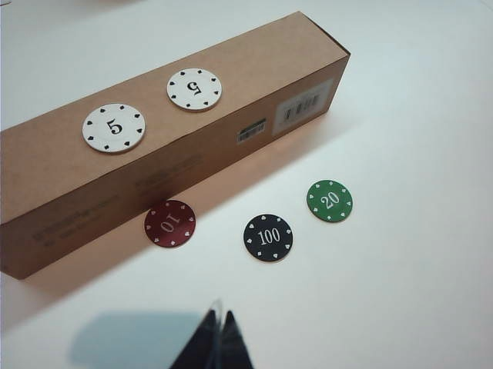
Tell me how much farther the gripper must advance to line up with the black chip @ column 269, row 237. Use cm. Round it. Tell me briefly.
About 15 cm.
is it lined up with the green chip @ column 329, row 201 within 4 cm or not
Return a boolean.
false
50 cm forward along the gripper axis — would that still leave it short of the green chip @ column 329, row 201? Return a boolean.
false
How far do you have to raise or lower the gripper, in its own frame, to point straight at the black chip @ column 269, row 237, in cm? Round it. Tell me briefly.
Shift 9 cm down.
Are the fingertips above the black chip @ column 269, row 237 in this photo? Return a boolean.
False.
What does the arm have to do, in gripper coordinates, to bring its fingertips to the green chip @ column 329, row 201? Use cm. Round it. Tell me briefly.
It's 7 cm right, 7 cm down and 19 cm forward.
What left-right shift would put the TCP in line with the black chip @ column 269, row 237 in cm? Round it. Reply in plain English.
2 cm right to line up with the black chip @ column 269, row 237.
